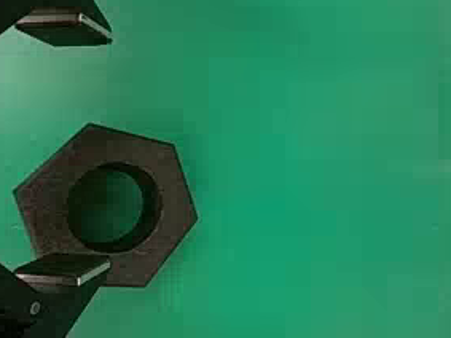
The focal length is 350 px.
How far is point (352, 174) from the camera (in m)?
0.361
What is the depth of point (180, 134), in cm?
26.6
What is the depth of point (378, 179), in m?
0.382
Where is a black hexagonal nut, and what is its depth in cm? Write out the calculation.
Position in the image: (102, 147)
Edge pixels: (50, 157), (171, 252)
Apparent size = √((171 - 50)² + (252 - 157)²) = 154 px
True size ≈ 8.4 cm
Depth = focal length · true size / apparent size = 350 · 8.4 / 154 = 19.1 cm
